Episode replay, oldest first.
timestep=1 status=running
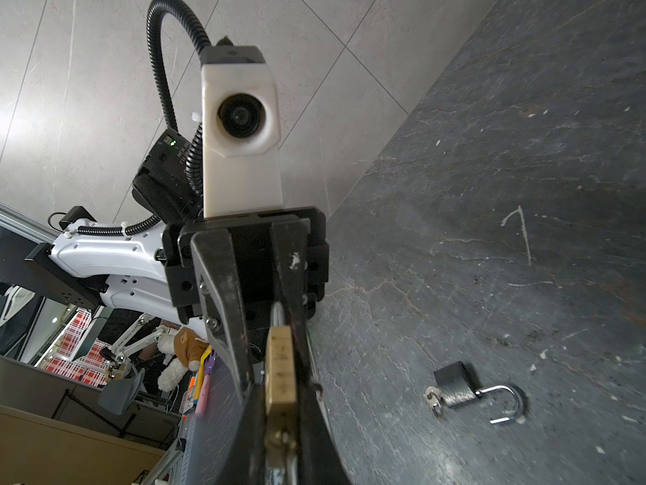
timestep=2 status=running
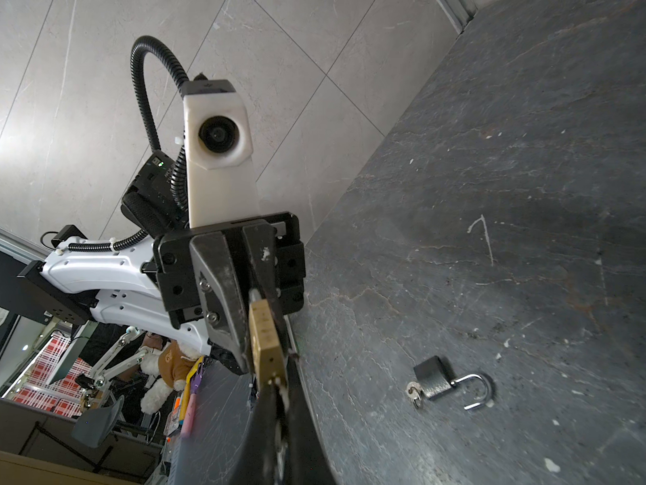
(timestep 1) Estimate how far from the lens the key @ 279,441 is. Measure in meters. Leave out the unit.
0.073
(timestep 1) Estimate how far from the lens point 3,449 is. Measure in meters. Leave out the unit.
1.378
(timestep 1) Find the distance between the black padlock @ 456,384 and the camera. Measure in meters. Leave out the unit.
0.274
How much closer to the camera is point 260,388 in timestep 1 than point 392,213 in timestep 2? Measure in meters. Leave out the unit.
0.406
